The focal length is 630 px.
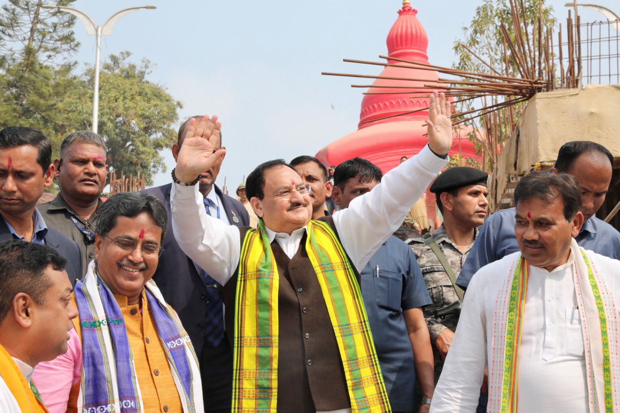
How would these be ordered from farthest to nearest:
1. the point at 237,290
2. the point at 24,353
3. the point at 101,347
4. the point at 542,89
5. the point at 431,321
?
the point at 542,89 > the point at 431,321 > the point at 237,290 > the point at 101,347 > the point at 24,353

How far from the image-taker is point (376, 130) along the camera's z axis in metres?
17.7

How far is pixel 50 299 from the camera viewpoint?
221 cm

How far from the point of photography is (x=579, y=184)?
344cm

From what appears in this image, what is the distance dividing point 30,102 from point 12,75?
1044 millimetres

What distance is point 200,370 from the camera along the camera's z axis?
343 cm

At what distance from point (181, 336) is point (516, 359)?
1.50 m

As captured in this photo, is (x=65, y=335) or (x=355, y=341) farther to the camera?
(x=355, y=341)

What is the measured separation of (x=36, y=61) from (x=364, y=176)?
1987 cm

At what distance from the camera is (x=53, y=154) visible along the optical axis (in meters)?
21.9

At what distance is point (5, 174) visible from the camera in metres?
3.14

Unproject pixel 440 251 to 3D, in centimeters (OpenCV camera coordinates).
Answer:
(83, 29, 399)

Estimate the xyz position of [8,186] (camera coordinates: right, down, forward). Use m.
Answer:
(-1.50, -0.10, 3.10)

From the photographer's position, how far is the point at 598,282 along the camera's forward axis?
279 cm

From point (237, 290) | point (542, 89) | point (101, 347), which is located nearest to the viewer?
point (101, 347)

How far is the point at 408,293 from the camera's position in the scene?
3.61m

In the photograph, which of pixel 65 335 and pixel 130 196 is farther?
pixel 130 196

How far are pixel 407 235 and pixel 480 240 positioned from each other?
101 cm

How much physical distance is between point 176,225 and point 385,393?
1.25 metres

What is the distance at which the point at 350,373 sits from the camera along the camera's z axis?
2.82 meters

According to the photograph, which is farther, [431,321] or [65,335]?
[431,321]

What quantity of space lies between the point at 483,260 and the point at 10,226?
2.51m

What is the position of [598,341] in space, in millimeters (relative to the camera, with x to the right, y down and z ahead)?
(1221, 571, 2646)
